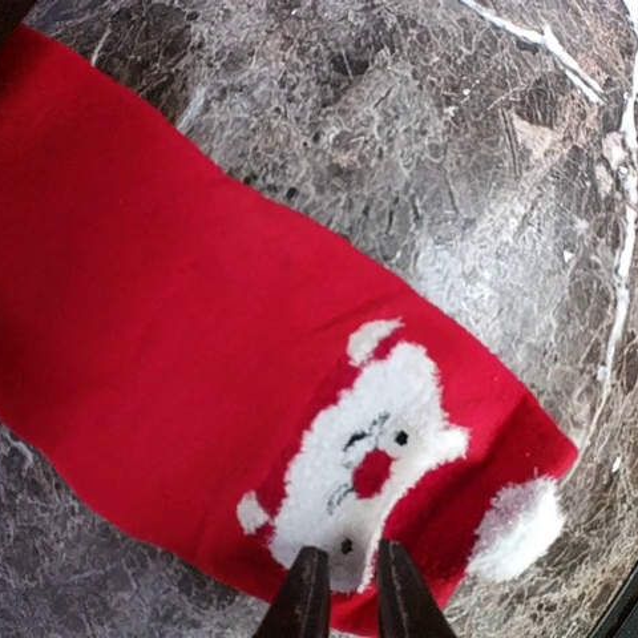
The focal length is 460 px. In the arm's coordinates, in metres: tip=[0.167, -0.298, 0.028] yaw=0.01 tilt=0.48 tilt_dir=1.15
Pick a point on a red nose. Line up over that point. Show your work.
Red nose: pixel (372, 472)
Where the gripper would land: (345, 544)
Gap right in the image ≈ 0.006 m
Gap up in the image ≈ 0.017 m
Image right, in the arm's axes = (cos(yaw), sin(yaw)) = (cos(0.01), sin(0.01)) = (1.000, 0.010)
Image up, in the arm's axes = (-sin(yaw), cos(yaw)) = (-0.010, 1.000)
Move = gap right · image right + gap up · image up = 0.006 · (1.000, 0.010) + 0.017 · (-0.010, 1.000) = (0.006, 0.017) m
Goal = tip + move = (0.167, -0.298) + (0.006, 0.017) = (0.173, -0.281) m
Length of the move = √(0.006² + 0.017²) = 0.018 m
Already lined up (within 0.02 m)? 0.018 < 0.02, so yes
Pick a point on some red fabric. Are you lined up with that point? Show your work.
Red fabric: pixel (145, 315)
Where the gripper would land: (345, 544)
Gap right in the image ≈ -0.042 m
Gap up in the image ≈ 0.053 m
Image right, in the arm's axes = (cos(yaw), sin(yaw)) = (cos(0.01), sin(0.01)) = (1.000, 0.010)
Image up, in the arm's axes = (-sin(yaw), cos(yaw)) = (-0.010, 1.000)
Move = gap right · image right + gap up · image up = -0.042 · (1.000, 0.010) + 0.053 · (-0.010, 1.000) = (-0.043, 0.053) m
Goal = tip + move = (0.167, -0.298) + (-0.043, 0.053) = (0.124, -0.245) m
Length of the move = √((-0.043)² + 0.053²) = 0.068 m
Lined up (within 0.02 m)? 0.068 ≥ 0.02, so no
